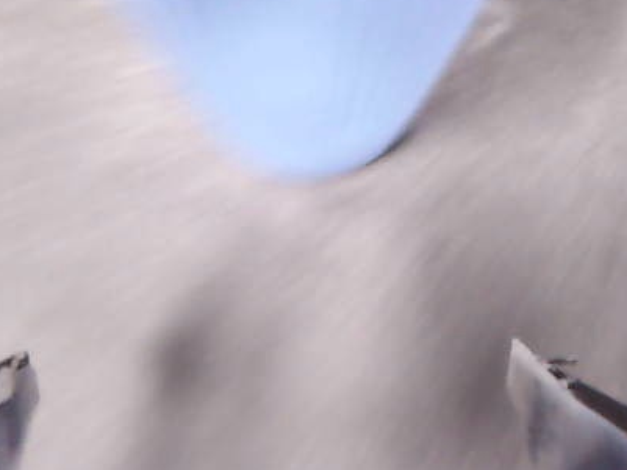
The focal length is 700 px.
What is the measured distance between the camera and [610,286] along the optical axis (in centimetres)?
16.9

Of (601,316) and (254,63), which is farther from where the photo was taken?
(601,316)

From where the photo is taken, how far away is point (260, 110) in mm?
125

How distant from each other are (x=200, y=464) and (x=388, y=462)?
0.138 feet

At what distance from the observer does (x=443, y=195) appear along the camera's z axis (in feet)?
0.572

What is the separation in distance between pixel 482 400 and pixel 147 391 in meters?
0.082

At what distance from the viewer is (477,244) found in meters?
0.171

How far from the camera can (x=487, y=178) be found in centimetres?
17.6

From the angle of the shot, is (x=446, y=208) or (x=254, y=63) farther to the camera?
(x=446, y=208)

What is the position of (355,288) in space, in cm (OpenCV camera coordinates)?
(1.0, 1.3, 16.8)

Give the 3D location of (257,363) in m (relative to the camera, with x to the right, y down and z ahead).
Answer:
(-0.013, 0.030, 0.163)

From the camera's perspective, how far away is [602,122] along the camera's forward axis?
0.591ft

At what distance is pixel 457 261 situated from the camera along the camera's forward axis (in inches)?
6.70

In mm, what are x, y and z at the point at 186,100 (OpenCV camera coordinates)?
(-33, -35, 180)

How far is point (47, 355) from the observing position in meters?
0.163

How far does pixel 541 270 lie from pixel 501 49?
59mm

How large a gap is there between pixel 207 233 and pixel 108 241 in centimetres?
2.4

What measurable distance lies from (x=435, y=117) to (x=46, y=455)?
12.4cm

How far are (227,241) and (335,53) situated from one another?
81mm

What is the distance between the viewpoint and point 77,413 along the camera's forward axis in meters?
0.105
